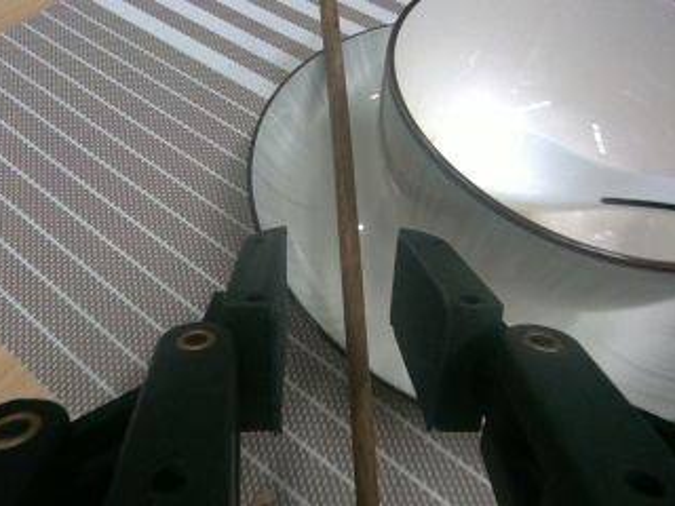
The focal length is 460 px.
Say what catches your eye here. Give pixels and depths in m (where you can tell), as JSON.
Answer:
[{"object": "thin brown stick", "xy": [344, 211]}, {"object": "striped mat", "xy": [64, 159], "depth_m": 0.189}, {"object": "bowl", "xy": [528, 127], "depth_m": 0.169}]

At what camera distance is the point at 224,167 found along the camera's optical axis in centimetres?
19.5

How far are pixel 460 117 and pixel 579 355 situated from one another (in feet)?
0.38

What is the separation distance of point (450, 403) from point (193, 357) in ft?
0.15

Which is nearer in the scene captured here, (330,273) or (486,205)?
(486,205)

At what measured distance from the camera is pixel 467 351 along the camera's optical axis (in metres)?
0.08

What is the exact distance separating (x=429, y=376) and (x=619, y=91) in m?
0.13

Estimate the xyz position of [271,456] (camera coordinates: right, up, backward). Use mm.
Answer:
(-21, -63, -140)

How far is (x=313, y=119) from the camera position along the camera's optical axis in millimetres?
191

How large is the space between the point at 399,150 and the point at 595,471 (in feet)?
0.29

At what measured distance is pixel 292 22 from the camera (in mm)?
250

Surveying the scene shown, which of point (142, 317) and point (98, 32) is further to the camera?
point (98, 32)

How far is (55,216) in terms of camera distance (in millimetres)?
174

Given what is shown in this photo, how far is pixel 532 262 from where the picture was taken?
0.11 meters

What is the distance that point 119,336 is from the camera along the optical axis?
15.3cm

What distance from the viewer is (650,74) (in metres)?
0.16

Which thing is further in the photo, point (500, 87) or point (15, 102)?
point (15, 102)

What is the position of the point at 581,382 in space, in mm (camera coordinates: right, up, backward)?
(33, -18, -65)
